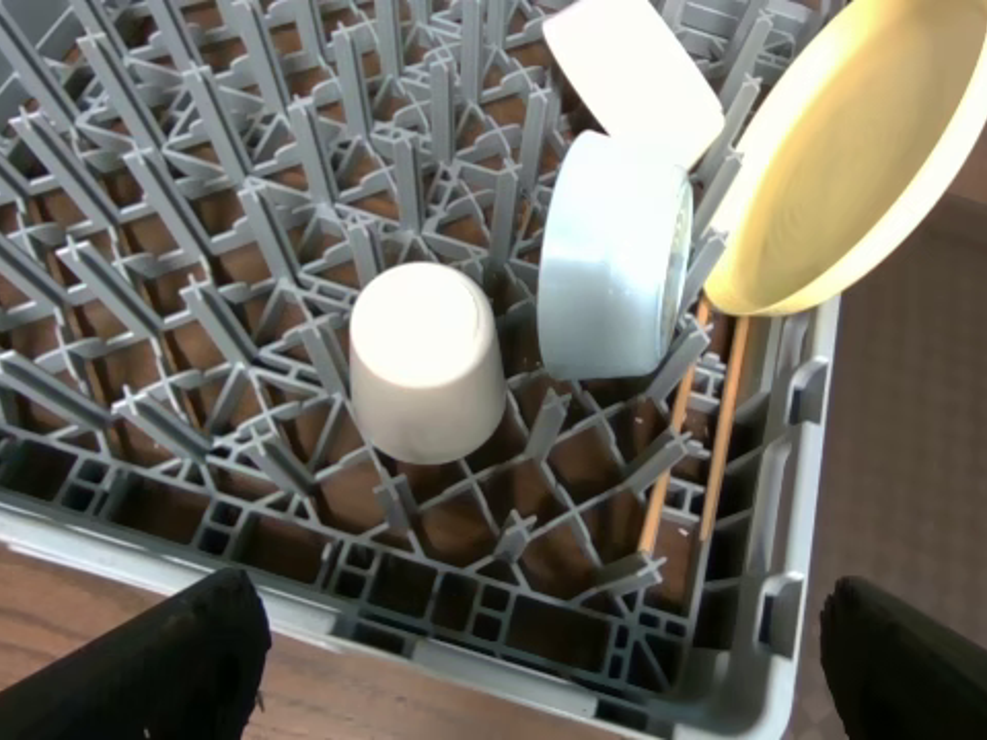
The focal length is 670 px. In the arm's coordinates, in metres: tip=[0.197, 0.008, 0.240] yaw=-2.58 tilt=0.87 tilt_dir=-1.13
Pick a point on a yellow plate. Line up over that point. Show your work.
Yellow plate: pixel (864, 126)
Going straight down, the gripper lands at: (472, 640)
Offset right in the image ≈ 0.180 m
Offset up in the image ≈ 0.240 m
Image right, in the arm's axes = (cos(yaw), sin(yaw)) = (cos(-2.58), sin(-2.58)) = (-0.846, -0.533)
Image up, in the arm's axes = (-sin(yaw), cos(yaw)) = (0.533, -0.846)
Move = offset right * image right + offset up * image up = 0.180 * (-0.846, -0.533) + 0.240 * (0.533, -0.846) = (-0.024, -0.299) m
Target = tip + move = (0.197, 0.008) + (-0.024, -0.299) = (0.173, -0.291) m
Distance to move = sqrt((-0.024)^2 + (-0.299)^2) = 0.300 m
Lined up before moving (within 0.02 m)? 0.300 >= 0.02, so no
